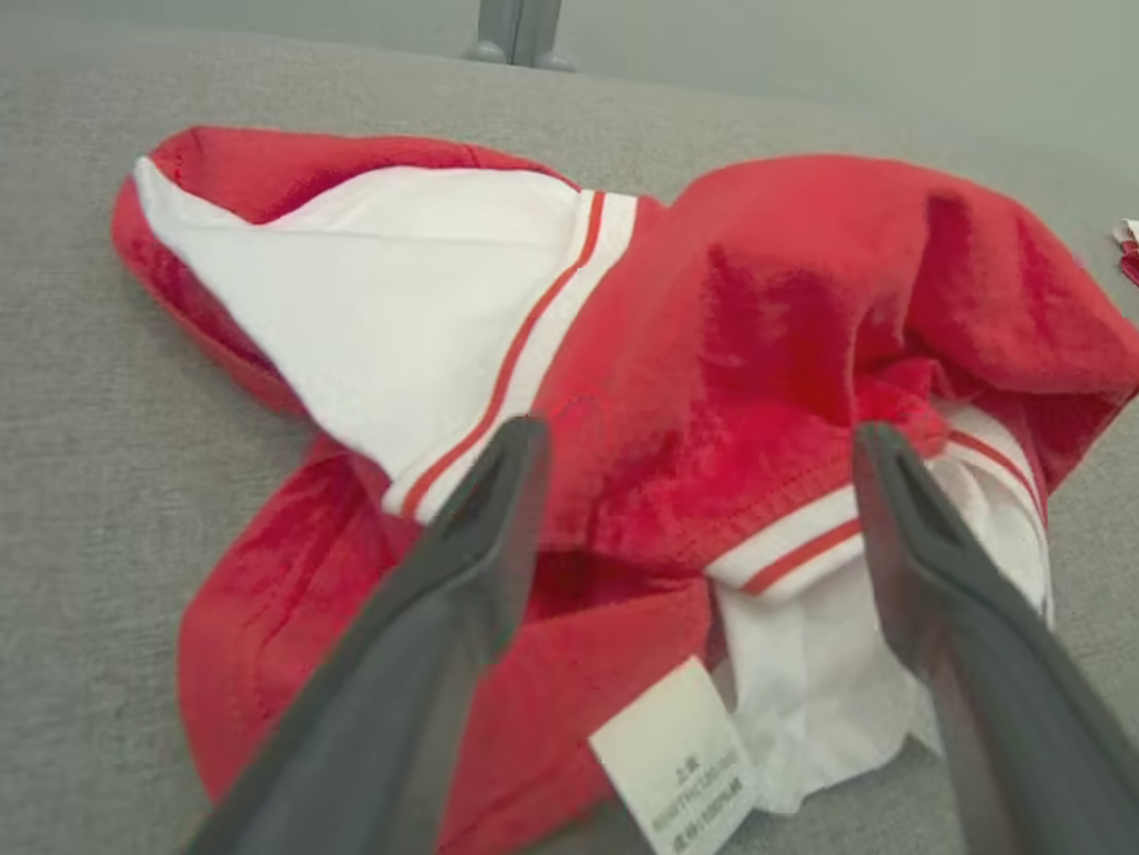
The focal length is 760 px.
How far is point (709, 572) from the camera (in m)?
0.155
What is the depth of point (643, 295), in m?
0.167
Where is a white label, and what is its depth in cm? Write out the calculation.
Location: (678, 778)
Opposite edges: (640, 697), (728, 838)
Size in pixels = √((728 − 640)² + (838 − 697)²) = 166 px
Real size ≈ 3.2 cm
Distance = focal length × real size / size in pixels = 760 × 3.2 / 166 = 14.7 cm
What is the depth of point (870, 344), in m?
0.183
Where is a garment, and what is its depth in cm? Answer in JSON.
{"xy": [768, 321], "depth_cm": 16.4}
